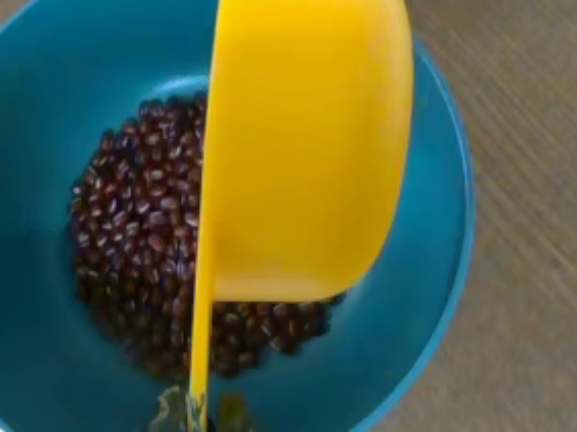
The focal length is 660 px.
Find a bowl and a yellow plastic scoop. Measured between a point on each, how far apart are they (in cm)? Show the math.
Bowl: at (105, 45), depth ≈ 24.8 cm
Yellow plastic scoop: at (308, 92), depth ≈ 9.1 cm
Gap across the image ≈ 6.5 cm
Depth gap = 24.8 - 9.1 = 15.7 cm
Total distance = sqrt(gap across the image^2 + depth gap^2) = sqrt(6.5^2 + 15.7^2) = 17.0 cm
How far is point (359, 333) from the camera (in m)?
0.22
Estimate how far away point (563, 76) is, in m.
0.29
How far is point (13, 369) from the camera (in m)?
0.21
